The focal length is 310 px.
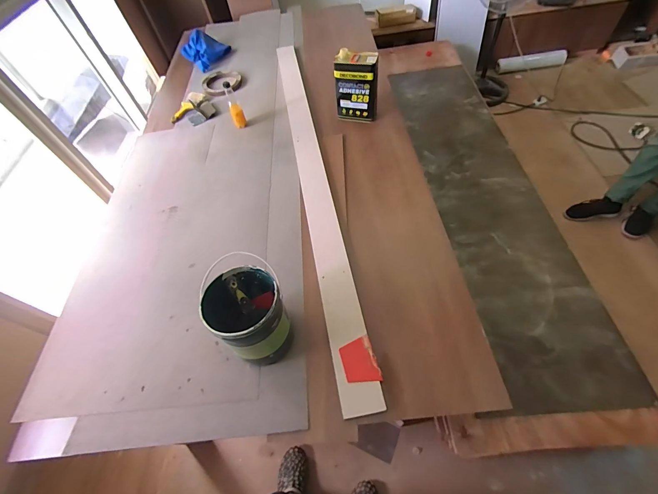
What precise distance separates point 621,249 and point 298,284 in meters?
1.62

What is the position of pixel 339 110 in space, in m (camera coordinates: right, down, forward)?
(0.046, -0.584, 1.324)

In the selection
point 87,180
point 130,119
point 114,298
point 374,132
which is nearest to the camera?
point 114,298

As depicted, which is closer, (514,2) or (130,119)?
(514,2)

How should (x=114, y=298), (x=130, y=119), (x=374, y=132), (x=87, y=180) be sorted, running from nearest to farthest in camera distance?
(x=114, y=298), (x=374, y=132), (x=87, y=180), (x=130, y=119)

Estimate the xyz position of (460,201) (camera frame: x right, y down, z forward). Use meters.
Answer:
(0.572, -0.197, 1.348)

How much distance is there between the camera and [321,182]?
1124mm

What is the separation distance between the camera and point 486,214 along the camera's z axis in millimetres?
1287

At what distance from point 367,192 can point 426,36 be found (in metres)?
1.72

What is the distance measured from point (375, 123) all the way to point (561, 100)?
1.57 m

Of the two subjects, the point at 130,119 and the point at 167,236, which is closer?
the point at 167,236

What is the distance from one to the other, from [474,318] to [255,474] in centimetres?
105.5

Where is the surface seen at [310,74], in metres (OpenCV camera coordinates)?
(-0.095, -0.874, 1.569)

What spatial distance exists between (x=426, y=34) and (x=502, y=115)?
30.79 inches

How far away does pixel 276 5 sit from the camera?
81.85 inches

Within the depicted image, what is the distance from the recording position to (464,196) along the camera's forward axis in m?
1.35

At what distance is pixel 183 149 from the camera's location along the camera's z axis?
52.82 inches

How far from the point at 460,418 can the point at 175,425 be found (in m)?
0.78

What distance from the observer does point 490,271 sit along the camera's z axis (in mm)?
1141

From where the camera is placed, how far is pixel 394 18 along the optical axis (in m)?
2.11

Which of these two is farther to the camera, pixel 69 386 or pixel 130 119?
pixel 130 119

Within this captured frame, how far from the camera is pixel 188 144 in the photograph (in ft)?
4.49

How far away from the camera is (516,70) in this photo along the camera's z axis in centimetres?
217.5
